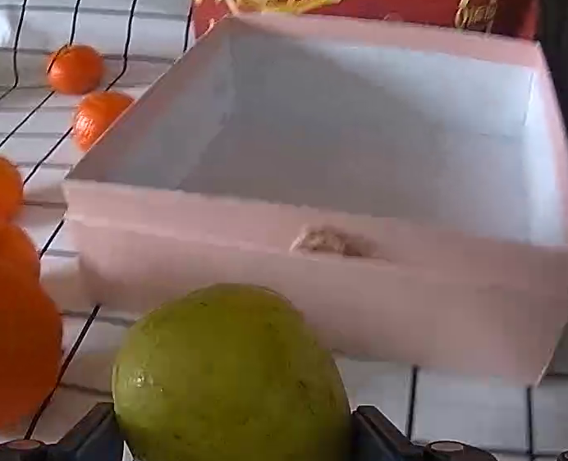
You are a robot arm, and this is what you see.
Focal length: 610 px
Distance from camera: which is greater, the spot at pixel <288, 431> or the spot at pixel <469, 236>? The spot at pixel <469, 236> sits farther back.
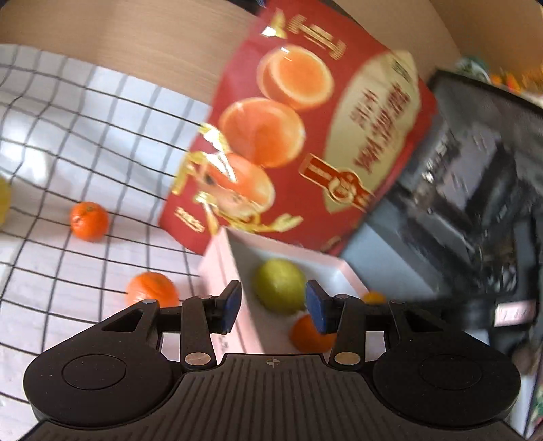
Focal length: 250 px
Distance from camera: which is greater, the spot at pixel <450, 331> or the spot at pixel <188, 181>? The spot at pixel <188, 181> sits farther back.
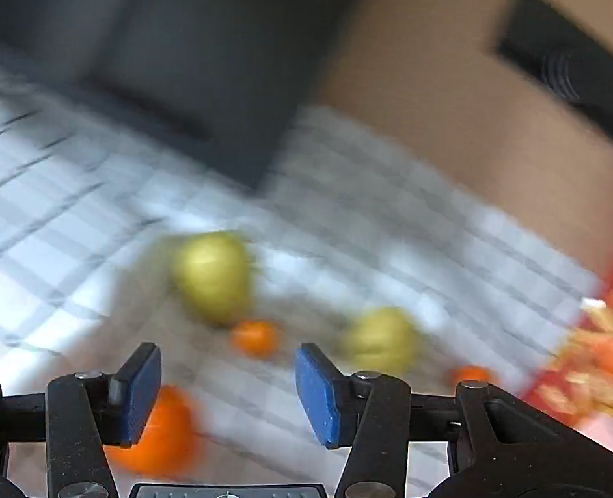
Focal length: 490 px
Distance from camera: which is greater, the spot at pixel <465, 99> or the spot at pixel <1, 344>? The spot at pixel <465, 99> sits farther back.
